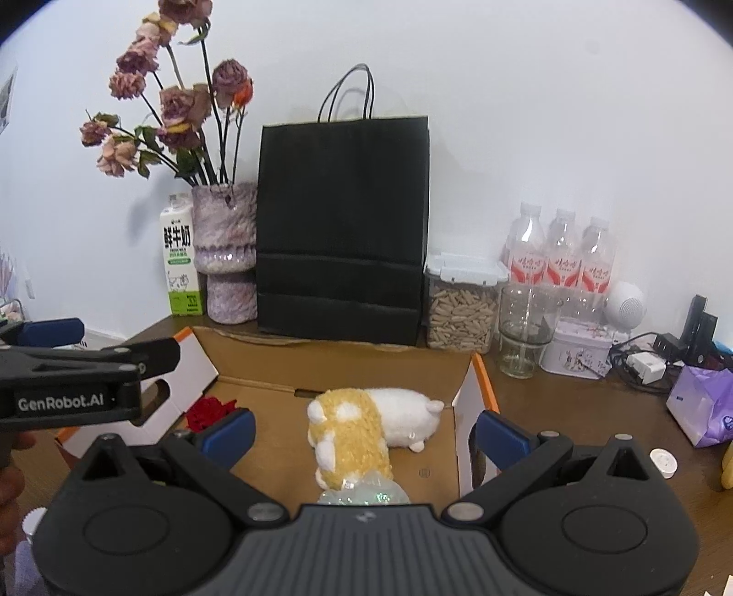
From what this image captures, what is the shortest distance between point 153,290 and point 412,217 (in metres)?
0.679

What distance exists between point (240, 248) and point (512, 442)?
0.515 metres

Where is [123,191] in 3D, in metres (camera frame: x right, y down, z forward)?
(-0.624, -0.357, 0.650)

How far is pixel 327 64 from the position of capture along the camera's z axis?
45.6cm

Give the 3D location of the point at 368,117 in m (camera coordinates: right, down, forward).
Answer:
(0.001, -0.358, 0.489)

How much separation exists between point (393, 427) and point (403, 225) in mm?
270

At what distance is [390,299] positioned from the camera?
480 millimetres

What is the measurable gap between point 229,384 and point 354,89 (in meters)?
0.502

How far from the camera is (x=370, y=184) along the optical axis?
1.404ft

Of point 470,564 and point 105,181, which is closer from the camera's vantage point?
point 470,564

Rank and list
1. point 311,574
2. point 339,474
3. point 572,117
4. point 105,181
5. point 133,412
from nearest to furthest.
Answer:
point 311,574 < point 133,412 < point 339,474 < point 572,117 < point 105,181

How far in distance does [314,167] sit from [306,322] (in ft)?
0.773

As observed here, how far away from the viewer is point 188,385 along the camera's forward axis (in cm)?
34.7

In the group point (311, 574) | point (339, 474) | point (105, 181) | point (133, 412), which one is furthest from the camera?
point (105, 181)

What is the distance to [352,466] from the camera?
0.754ft

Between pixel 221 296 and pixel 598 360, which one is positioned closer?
pixel 598 360

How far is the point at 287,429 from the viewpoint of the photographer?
1.084 ft

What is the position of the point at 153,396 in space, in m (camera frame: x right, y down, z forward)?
(-0.219, 0.067, 0.295)

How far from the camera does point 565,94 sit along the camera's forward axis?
386 mm

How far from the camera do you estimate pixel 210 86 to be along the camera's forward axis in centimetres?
34.3

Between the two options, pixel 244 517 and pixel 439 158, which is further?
pixel 439 158

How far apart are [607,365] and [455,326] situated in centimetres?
24.4

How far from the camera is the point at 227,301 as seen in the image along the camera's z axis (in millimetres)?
554
